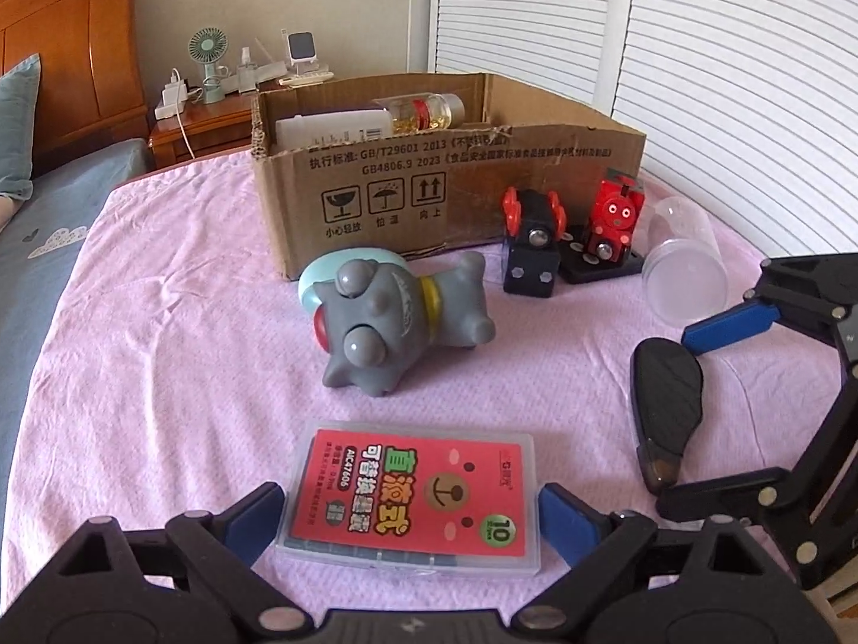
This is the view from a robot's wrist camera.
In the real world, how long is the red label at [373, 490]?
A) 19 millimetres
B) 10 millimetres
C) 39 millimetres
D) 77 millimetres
D) 77 millimetres
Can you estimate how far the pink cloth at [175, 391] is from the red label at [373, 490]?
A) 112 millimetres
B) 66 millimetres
A) 112 millimetres
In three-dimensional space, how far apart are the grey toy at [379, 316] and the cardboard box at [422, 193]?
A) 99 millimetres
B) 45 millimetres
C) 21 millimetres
A) 99 millimetres
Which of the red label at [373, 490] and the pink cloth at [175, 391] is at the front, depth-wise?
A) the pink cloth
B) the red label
B) the red label
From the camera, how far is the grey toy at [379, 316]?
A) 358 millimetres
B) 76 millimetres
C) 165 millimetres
C) 165 millimetres
